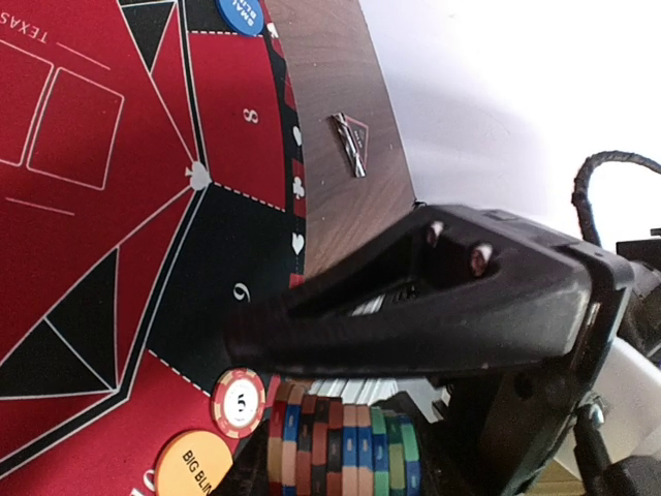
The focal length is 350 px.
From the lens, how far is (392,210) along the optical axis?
17.63 inches

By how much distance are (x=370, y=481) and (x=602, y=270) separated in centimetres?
7.3

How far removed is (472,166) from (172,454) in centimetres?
56.8

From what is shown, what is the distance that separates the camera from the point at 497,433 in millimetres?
80

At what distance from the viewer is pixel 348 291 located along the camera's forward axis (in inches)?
3.71

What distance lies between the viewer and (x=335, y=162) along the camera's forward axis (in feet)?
1.024

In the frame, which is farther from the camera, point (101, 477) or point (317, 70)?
point (317, 70)

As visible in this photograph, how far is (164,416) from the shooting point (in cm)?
13.0

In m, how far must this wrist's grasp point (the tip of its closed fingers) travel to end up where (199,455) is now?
0.093

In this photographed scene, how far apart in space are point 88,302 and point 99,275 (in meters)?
0.012

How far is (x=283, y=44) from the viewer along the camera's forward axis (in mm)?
247

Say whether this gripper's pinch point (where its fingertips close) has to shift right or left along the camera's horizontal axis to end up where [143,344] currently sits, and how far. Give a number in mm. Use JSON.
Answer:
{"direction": "left", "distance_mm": 84}

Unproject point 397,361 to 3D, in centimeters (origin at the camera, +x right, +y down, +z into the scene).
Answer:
(1.2, 2.1, 6.9)

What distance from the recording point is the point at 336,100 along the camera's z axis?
0.326 metres

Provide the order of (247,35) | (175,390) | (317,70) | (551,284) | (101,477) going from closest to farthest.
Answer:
(551,284) < (101,477) < (175,390) < (247,35) < (317,70)

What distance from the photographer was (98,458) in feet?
0.320

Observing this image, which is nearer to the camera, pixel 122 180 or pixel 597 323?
pixel 597 323

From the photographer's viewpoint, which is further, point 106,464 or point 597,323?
point 106,464

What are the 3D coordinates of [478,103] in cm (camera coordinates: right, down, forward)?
(22.2, -24.8, 49.2)

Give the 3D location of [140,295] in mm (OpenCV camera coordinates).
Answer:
(-84, 16, 130)

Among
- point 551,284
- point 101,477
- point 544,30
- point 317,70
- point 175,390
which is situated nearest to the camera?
point 551,284

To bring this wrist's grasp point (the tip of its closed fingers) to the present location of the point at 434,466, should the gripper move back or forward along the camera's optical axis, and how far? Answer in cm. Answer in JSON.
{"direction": "back", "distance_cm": 2.6}

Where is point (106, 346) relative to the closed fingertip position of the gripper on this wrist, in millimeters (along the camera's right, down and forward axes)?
(-93, -18, 19)

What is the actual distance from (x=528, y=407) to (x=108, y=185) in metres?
0.164

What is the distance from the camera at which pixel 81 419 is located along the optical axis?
9.6cm

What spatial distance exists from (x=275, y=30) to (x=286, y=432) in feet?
0.906

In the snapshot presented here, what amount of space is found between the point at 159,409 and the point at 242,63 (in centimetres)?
20.6
